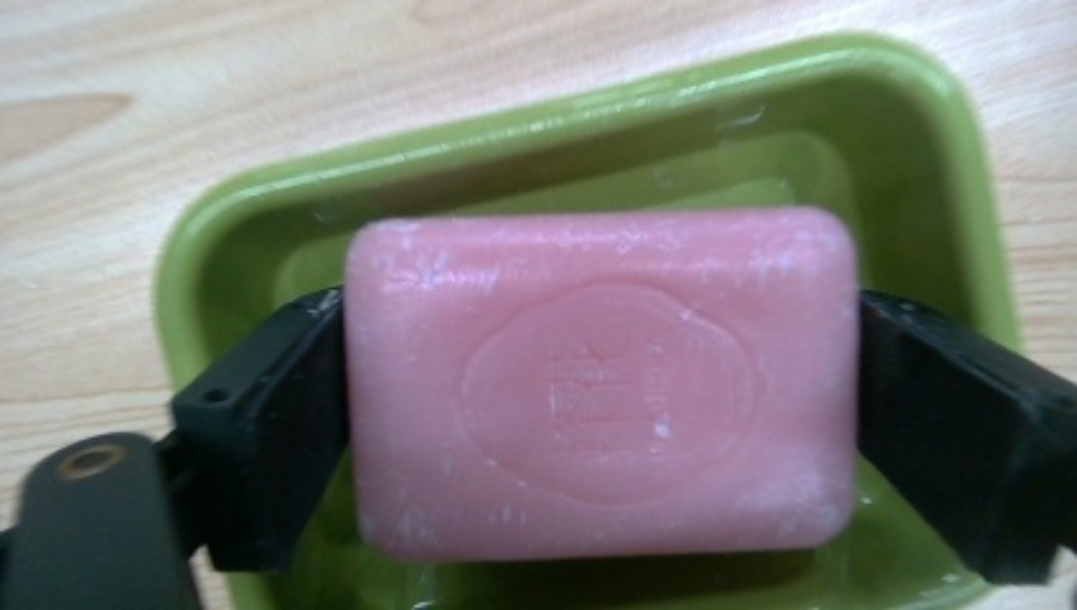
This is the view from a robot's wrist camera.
- Camera directions only: what left/right, up/down and forward/back move takes the green soap dish at pixel <824, 120> to the pink soap bar at pixel <603, 359>? Use inches.
- Left 1.5 inches / down 1.5 inches / back 0.7 inches.
- In terms of width, is the pink soap bar at pixel <603, 359> smaller than 1 inch? (yes/no)
- No.
